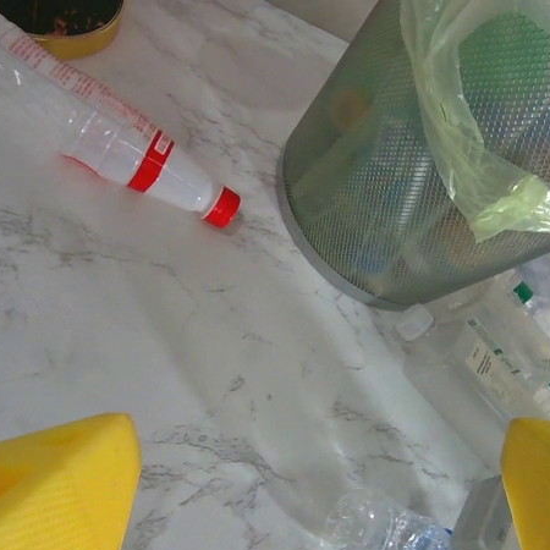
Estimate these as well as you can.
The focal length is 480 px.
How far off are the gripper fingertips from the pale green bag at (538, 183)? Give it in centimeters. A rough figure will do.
22
